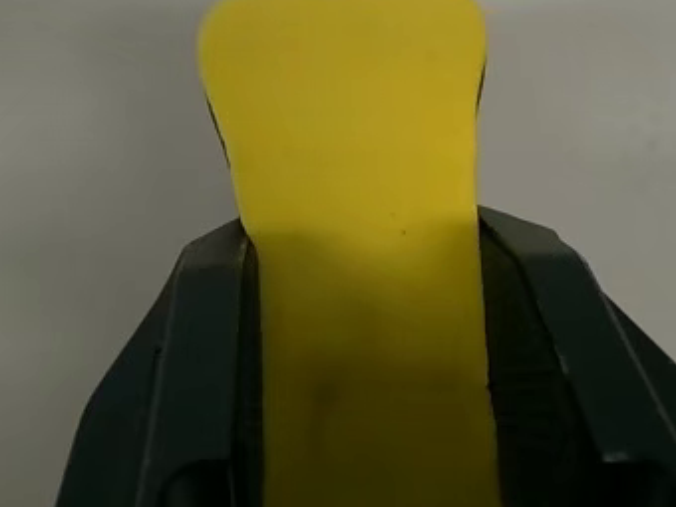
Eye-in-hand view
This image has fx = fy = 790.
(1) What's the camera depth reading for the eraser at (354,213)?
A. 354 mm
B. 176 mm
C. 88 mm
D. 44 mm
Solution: C
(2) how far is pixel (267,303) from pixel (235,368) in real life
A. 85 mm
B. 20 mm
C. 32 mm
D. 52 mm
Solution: B
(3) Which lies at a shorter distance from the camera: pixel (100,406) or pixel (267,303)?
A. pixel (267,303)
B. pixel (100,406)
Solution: B
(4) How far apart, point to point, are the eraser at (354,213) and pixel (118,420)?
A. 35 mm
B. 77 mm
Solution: A
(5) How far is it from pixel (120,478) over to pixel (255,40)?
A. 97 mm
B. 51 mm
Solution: B
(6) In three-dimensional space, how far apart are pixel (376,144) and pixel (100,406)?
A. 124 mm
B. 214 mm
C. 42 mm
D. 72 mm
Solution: C
